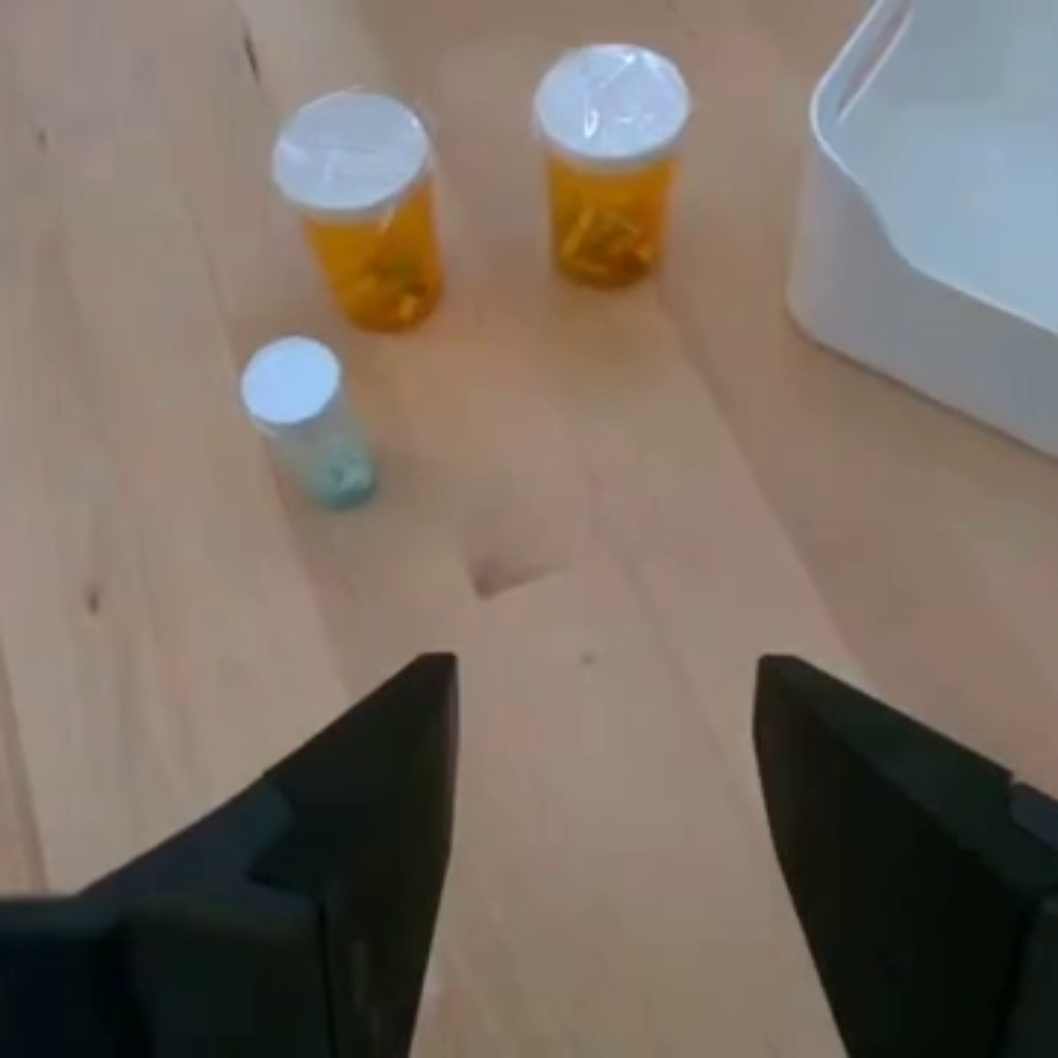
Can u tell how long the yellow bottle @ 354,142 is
7 cm
